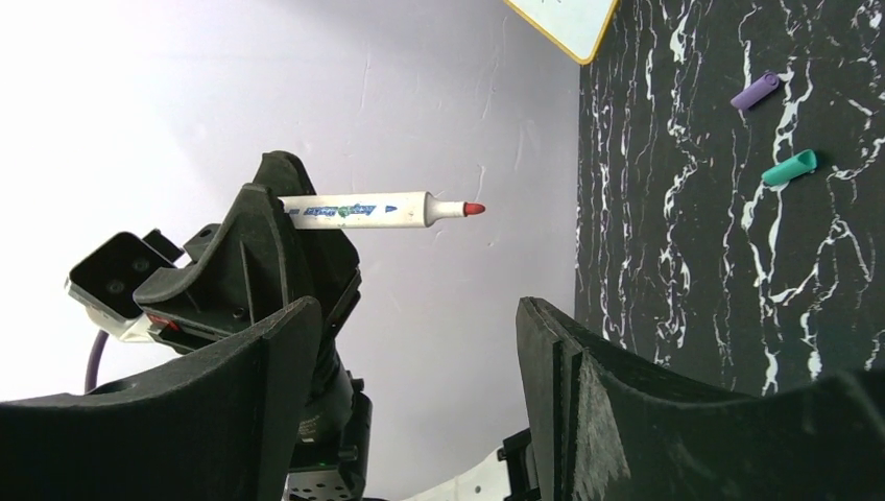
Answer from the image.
If this photo were printed and then turned round through a full circle, which side would the purple pen cap at (755, 91) be on, right or left?
Right.
With pixel rows counted downward from the top edge, which has the larger row number, the purple pen cap at (755, 91) or the teal pen cap at (789, 167)?
The teal pen cap.
Compared with the teal pen cap at (789, 167), does the purple pen cap at (755, 91) have more room between it and the photo's top edge?
No.
Should a hand pushing the purple pen cap at (755, 91) toward the gripper rest on its left side, camera's view?
No.
